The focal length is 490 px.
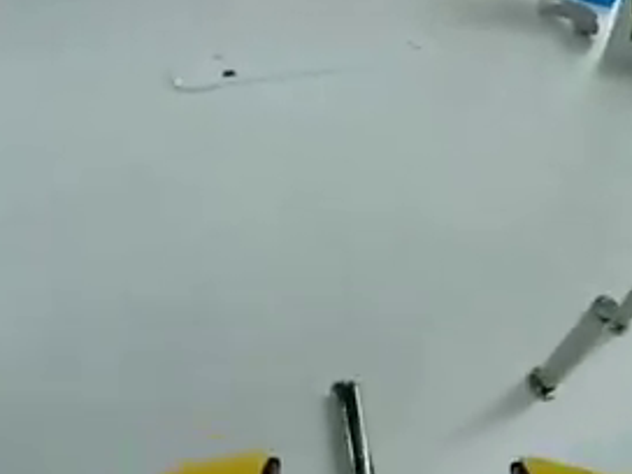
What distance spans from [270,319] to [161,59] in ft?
0.928

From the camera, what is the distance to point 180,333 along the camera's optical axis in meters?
0.203

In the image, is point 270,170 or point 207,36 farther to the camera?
point 207,36

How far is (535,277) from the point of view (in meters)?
0.255

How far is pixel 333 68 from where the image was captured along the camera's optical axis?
41.9 cm

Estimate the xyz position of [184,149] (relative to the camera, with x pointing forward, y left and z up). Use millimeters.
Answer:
(300, 84, 54)

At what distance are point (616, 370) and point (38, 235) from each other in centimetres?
30.9

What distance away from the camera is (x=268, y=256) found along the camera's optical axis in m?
0.243

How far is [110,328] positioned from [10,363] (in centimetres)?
5.0

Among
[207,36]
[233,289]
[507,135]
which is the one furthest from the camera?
[207,36]

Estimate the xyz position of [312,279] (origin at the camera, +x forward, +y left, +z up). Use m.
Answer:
(0.236, 0.002, -0.021)

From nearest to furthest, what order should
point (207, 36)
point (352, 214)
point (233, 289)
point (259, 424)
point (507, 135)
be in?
point (259, 424), point (233, 289), point (352, 214), point (507, 135), point (207, 36)

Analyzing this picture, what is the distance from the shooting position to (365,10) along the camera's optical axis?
1.881ft

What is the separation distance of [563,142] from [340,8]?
13.01 inches

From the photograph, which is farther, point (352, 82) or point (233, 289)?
point (352, 82)

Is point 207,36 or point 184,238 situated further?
point 207,36

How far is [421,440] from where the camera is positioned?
17.9cm

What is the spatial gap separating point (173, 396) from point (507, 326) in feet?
0.523

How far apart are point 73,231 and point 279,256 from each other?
11.2cm

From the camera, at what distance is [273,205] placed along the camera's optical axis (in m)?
0.272

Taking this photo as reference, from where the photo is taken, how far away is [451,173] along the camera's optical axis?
320mm

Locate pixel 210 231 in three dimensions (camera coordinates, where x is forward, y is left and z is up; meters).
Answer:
(0.250, 0.055, 0.003)

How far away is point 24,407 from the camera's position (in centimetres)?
16.5
